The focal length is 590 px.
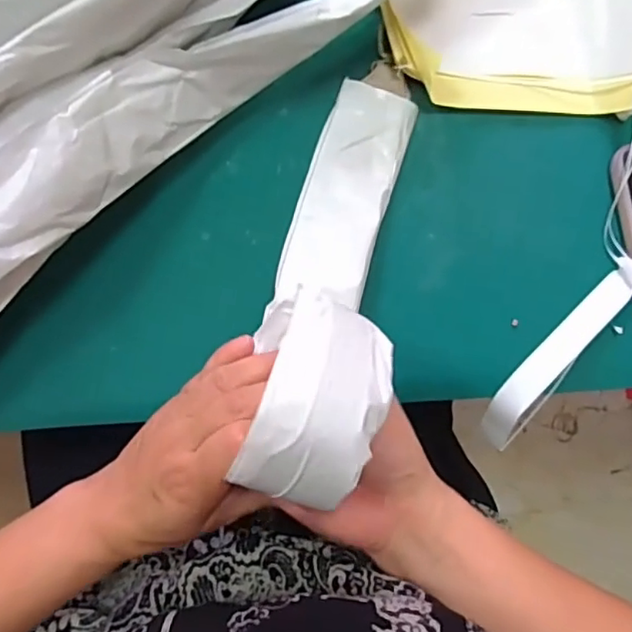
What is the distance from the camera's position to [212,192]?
0.389 m

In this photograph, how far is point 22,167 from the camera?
309 millimetres

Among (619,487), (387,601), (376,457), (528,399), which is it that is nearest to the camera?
(387,601)

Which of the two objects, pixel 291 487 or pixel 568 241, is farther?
pixel 568 241

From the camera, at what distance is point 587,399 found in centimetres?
115.1

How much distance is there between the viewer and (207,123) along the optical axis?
367 mm

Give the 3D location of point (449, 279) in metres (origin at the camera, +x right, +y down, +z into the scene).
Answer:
(0.091, -0.025, 0.403)

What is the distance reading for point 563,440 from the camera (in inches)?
45.54

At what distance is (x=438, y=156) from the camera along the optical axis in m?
0.407

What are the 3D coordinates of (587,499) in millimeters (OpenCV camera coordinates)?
(536, 363, 1161)

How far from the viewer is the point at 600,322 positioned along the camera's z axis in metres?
0.395

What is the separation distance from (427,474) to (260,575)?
0.384 feet

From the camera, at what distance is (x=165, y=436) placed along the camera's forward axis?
30.1 centimetres

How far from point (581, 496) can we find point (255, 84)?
1.092 meters

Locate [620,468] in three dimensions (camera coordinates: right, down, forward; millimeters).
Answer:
(607, 303, 1169)

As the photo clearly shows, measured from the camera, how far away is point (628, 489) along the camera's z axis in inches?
46.08

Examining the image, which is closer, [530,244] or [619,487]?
[530,244]

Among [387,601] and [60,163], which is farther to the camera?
[60,163]

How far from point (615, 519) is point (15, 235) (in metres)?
1.221

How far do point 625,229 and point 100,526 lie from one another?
1.243ft

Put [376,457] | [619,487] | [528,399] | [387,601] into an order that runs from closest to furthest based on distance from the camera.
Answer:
[387,601] → [376,457] → [528,399] → [619,487]

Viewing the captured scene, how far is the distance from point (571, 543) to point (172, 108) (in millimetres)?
1145

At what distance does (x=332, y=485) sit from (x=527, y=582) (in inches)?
4.98
